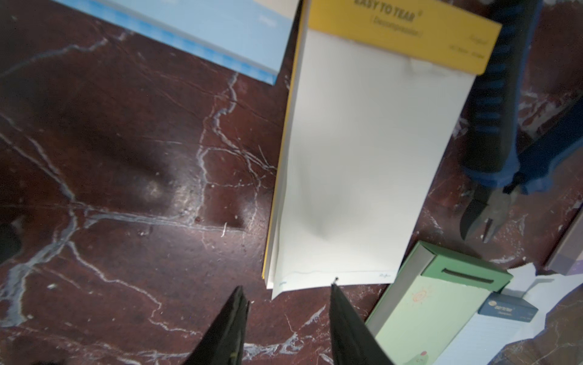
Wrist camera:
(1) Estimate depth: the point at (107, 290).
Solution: 11.5 centimetres.
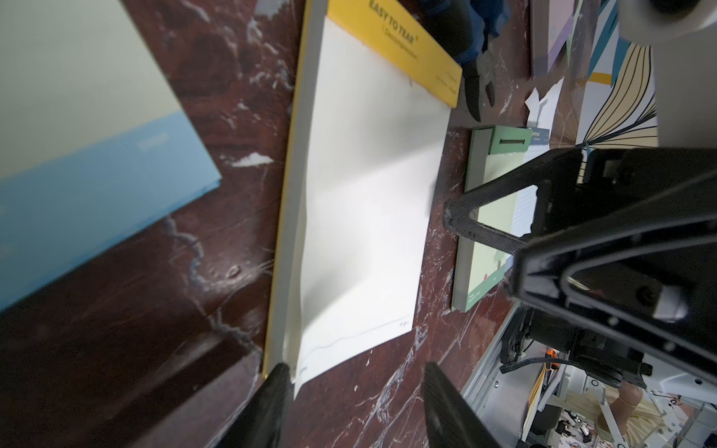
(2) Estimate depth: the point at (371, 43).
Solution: 9.7 centimetres.
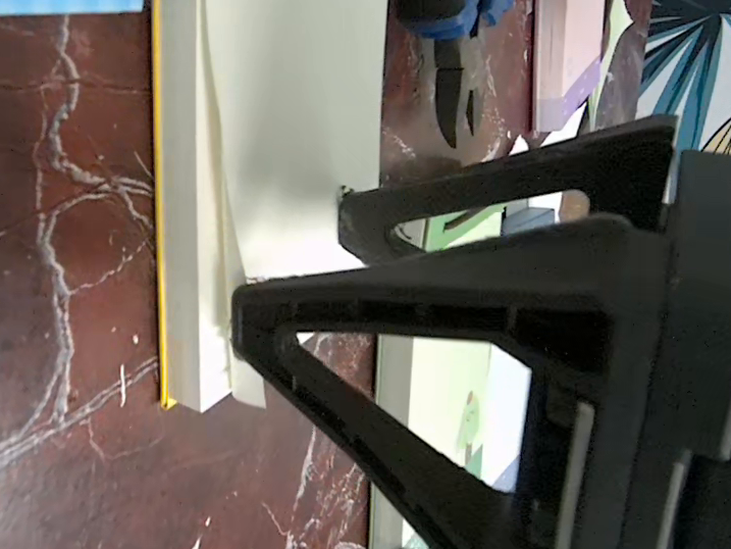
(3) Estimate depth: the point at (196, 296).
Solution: 15.7 centimetres.
